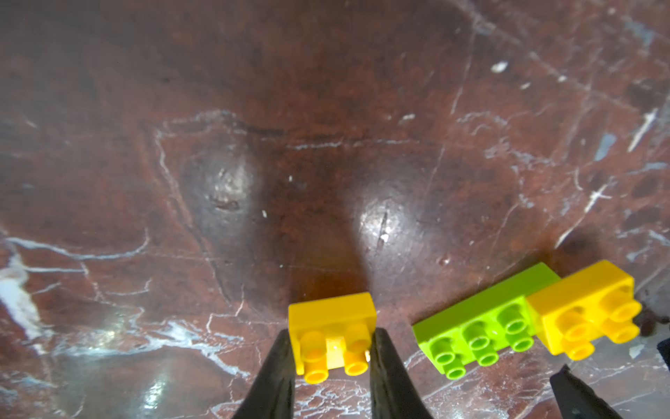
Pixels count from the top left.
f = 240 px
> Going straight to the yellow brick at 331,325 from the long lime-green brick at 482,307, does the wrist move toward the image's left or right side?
Left
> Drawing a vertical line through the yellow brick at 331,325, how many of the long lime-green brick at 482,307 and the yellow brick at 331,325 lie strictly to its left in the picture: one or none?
None
